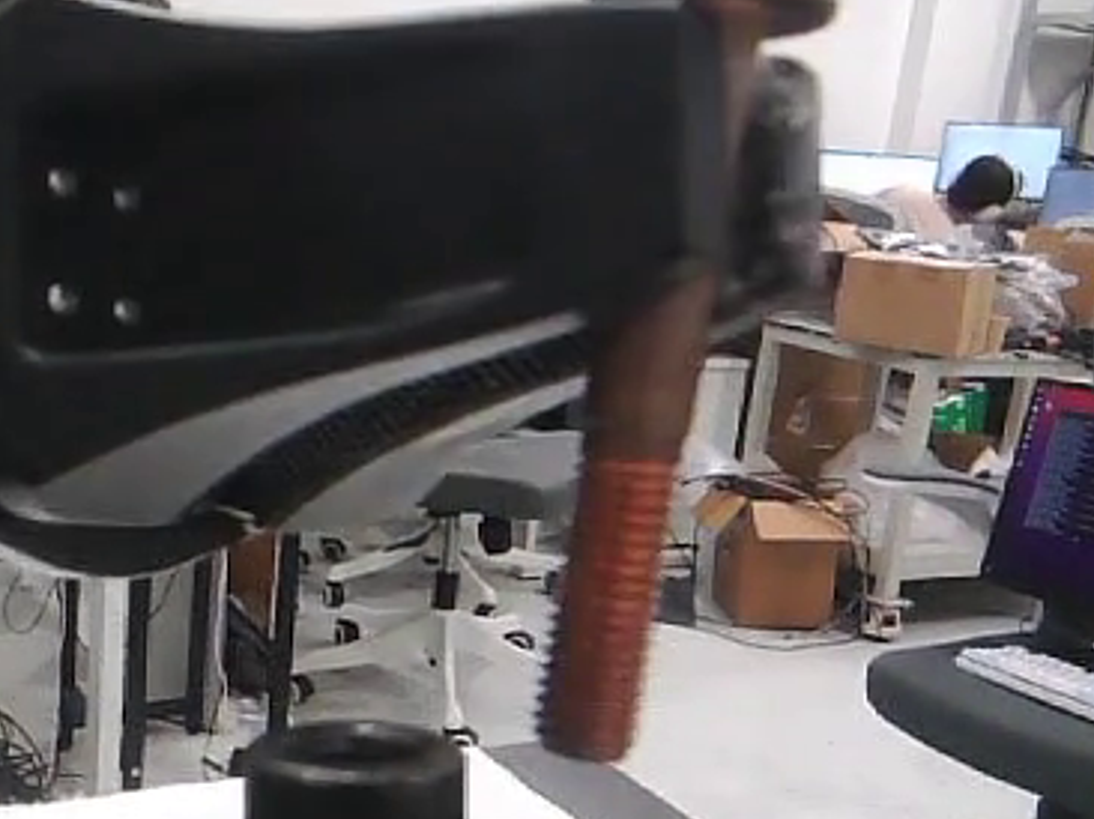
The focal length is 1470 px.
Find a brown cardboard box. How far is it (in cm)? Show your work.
Location: (925, 306)
Edge pixels: (838, 296), (993, 313)
Span in the image = sqrt((993 - 838)**2 + (313 - 296)**2) = 156 px
Physical span ~ 35.5 cm
Distance from the camera = focal length * physical span / span in the image = 1470 * 35.5 / 156 = 334.5 cm
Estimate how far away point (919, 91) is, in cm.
542.3
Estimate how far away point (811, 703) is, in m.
3.045
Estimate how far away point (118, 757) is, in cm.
209.1
